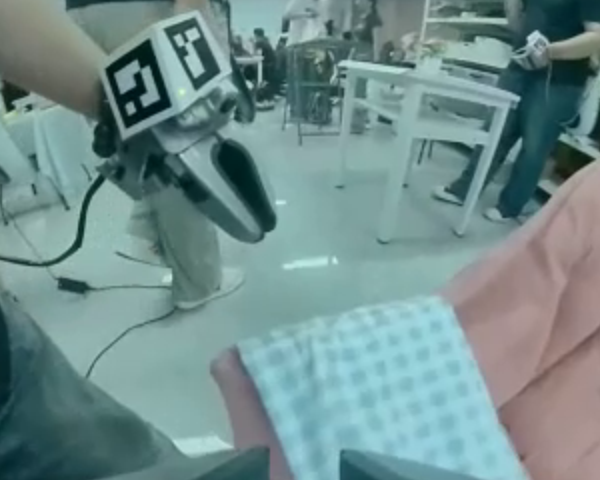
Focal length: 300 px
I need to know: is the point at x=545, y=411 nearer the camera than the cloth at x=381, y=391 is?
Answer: No
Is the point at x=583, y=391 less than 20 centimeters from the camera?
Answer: No
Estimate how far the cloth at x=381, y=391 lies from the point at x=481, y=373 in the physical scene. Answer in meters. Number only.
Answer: 0.120
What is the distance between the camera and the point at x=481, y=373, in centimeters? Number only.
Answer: 25.1
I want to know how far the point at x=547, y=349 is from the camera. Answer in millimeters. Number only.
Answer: 307
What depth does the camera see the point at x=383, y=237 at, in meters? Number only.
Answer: 1.491
